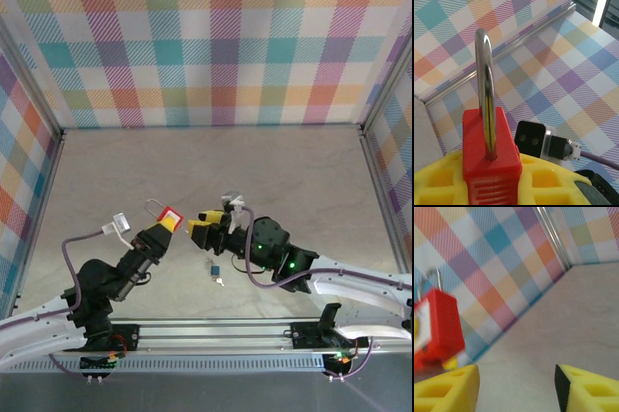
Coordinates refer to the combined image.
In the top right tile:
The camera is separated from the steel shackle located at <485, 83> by 6 cm.
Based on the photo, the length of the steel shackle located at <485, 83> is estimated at 5 cm.
